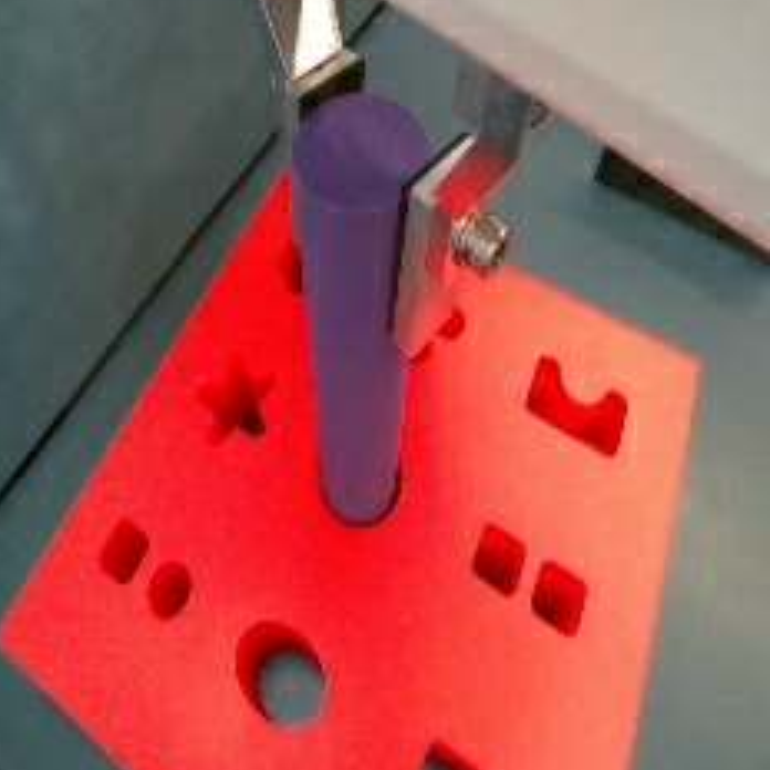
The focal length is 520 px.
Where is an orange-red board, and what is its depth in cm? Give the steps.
Location: (499, 622)
Opposite edges: (114, 446), (650, 653)
Apparent size = √((650 - 114)² + (653 - 446)²) = 575 px
Real size ≈ 23.3 cm
Distance from the camera = focal length × real size / apparent size = 520 × 23.3 / 575 = 21.1 cm
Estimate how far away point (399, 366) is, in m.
0.16
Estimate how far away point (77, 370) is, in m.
0.31
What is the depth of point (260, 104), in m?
0.38
